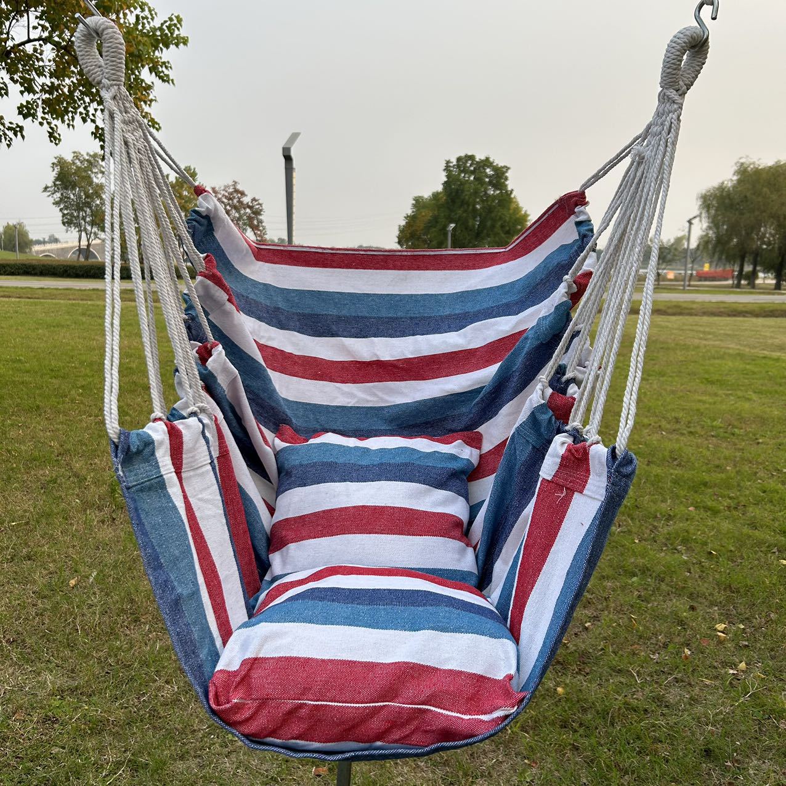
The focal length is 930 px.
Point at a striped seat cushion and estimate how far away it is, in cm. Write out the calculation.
Location: (367, 662)
Opposite edges: (216, 669), (515, 657)
Size in pixels = √((515 - 216)² + (669 - 657)²) = 299 px
Physical size ≈ 37.9 cm
Depth = focal length · physical size / size in pixels = 930 · 37.9 / 299 = 117.9 cm
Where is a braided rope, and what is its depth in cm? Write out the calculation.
Location: (629, 250)
Opposite edges: (584, 435), (682, 30)
Size in pixels = √((682 - 584)² + (435 - 30)²) = 417 px
Physical size ≈ 57.3 cm
Depth = focal length · physical size / size in pixels = 930 · 57.3 / 417 = 127.8 cm
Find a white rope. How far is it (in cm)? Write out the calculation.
Location: (153, 224)
Opposite edges: (106, 20), (162, 416)
Size in pixels = √((162 - 106)² + (416 - 20)²) = 400 px
Physical size ≈ 55.1 cm
Depth = focal length · physical size / size in pixels = 930 · 55.1 / 400 = 128.1 cm
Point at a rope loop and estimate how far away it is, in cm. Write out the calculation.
Location: (108, 56)
Opposite edges: (91, 16), (113, 93)
Size in pixels = √((113 - 91)² + (93 - 16)²) = 80 px
Physical size ≈ 10.9 cm
Depth = focal length · physical size / size in pixels = 930 · 10.9 / 80 = 126.7 cm
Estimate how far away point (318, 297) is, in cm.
174.1
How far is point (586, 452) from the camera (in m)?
1.221
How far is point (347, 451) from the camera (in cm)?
157.4
